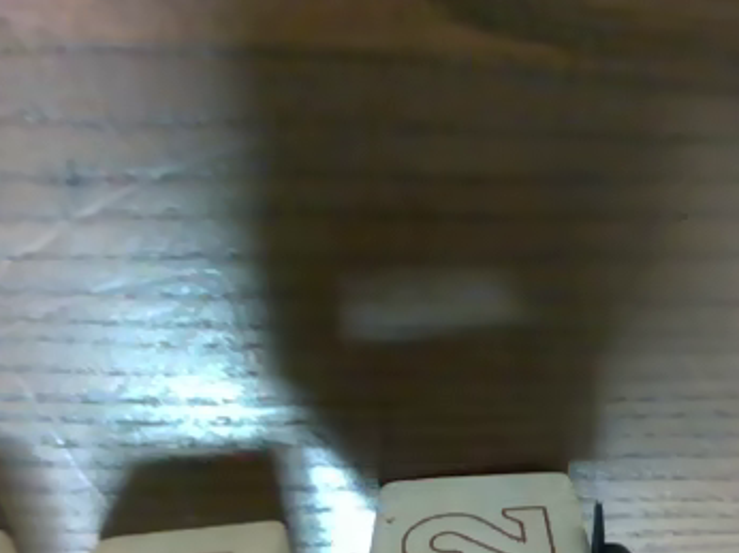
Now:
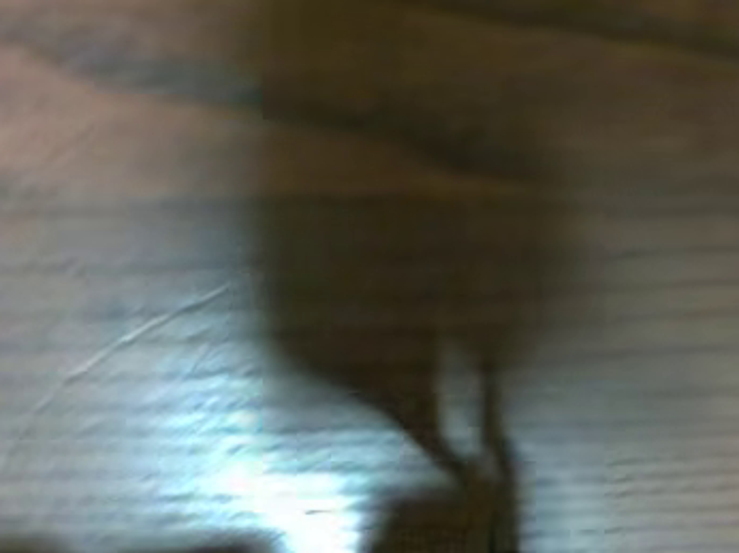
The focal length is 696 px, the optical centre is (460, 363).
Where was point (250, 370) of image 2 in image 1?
[231, 255]
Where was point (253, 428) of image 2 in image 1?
[232, 322]
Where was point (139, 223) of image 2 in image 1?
[102, 70]
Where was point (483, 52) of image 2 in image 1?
out of view
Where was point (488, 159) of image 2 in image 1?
[511, 14]
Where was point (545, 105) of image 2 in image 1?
out of view
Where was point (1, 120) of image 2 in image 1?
out of view
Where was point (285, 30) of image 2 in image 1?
out of view
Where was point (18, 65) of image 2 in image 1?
out of view
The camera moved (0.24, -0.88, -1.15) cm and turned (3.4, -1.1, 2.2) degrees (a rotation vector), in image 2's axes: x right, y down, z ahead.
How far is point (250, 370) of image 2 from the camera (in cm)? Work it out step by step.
Same point in image 1: (231, 255)
Lens distortion: small
With the camera's turn undone = (231, 255) rotated by (-3.4, 1.1, -2.2) degrees = (244, 306)
Parallax in y = 306 - 370 = -64 px
Pixels from centre = 306 - 363 = -57 px
Depth = (focal length × move down - pixels from centre × move ahead) / parallax = (696 × (-0.88) - (-57) × (-1.15)) / (-64) = (-612.48 - 65.55) / (-64) = -678.03 / (-64) = 10.6 cm
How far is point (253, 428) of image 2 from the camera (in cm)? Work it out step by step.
Same point in image 1: (232, 322)
Lens distortion: small
With the camera's turn undone = (232, 322) rotated by (-3.4, 1.1, -2.2) degrees = (246, 372)
Parallax in y = 372 - 428 = -56 px
Pixels from centre = 372 - 363 = 9 px
Depth = (focal length × move down - pixels from centre × move ahead) / parallax = (696 × (-0.88) - 9 × (-1.15)) / (-56) = (-612.48 - (-10.35)) / (-56) = -602.13 / (-56) = 10.8 cm
